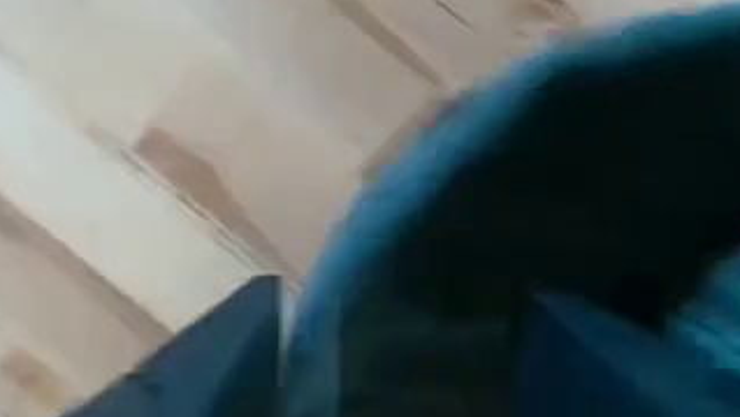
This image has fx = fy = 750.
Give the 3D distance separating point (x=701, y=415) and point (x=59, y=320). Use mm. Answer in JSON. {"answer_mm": 251}
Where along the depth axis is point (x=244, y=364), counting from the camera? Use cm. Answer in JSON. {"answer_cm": 7.7}
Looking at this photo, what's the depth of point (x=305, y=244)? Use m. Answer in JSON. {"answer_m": 0.264}
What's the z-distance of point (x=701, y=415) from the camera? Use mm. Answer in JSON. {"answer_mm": 67}
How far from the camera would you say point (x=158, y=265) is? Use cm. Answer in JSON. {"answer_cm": 26.6}
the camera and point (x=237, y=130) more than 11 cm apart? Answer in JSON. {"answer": true}
